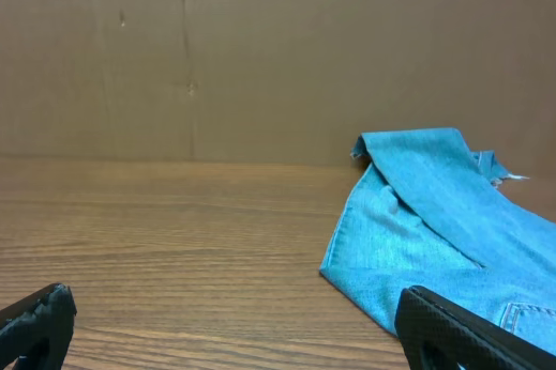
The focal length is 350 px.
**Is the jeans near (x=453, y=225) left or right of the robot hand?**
From what I can see, right.

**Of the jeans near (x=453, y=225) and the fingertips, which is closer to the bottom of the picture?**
The fingertips are nearer the bottom of the picture than the jeans near (x=453, y=225).

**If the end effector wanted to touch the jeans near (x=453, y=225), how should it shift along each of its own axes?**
Move 10.9 inches to the right, 6.6 inches down and 12.0 inches forward.

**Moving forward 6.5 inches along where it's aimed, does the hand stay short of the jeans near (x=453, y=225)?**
yes

